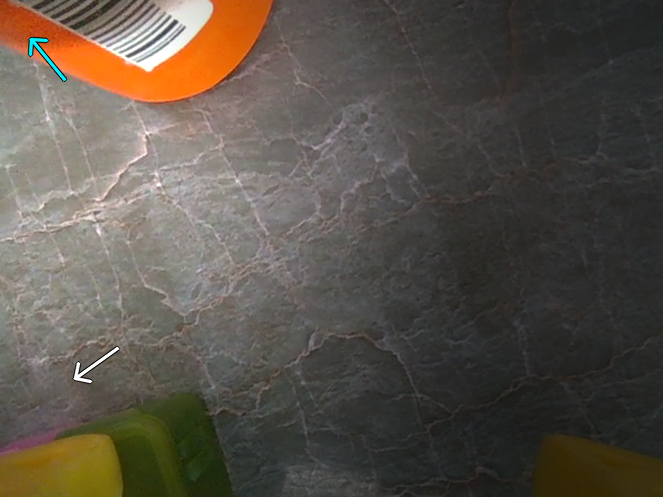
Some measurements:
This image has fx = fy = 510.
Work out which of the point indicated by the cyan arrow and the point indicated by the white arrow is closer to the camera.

The point indicated by the cyan arrow.

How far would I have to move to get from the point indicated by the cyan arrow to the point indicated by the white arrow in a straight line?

~3.2 inches.

